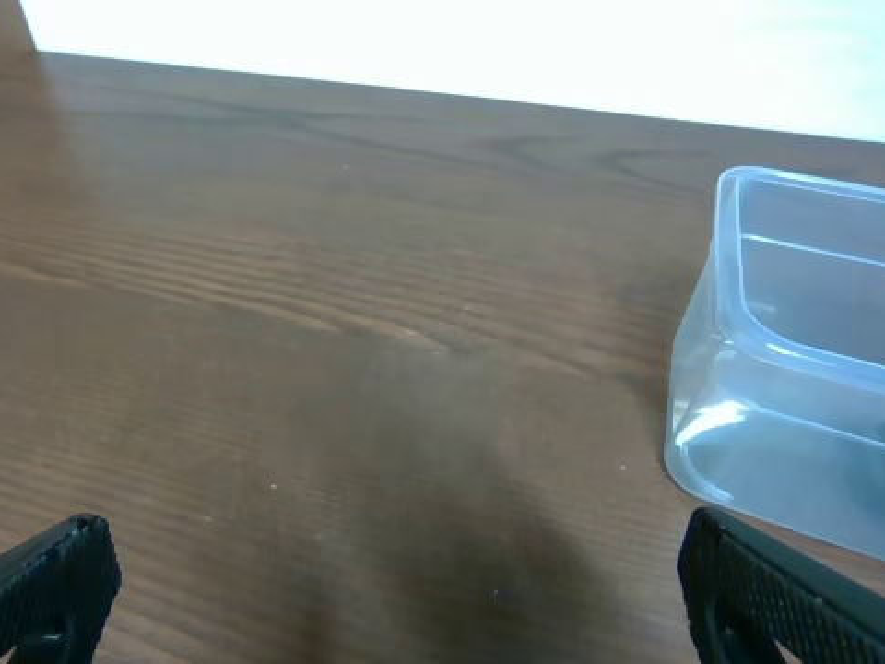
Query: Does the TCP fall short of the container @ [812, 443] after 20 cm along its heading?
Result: No
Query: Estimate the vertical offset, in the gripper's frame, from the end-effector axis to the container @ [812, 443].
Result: Down: 6.1 cm
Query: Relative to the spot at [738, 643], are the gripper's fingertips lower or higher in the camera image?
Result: Higher
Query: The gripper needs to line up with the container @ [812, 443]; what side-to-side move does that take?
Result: Right: 15.8 cm
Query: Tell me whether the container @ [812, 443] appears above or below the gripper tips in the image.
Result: Above
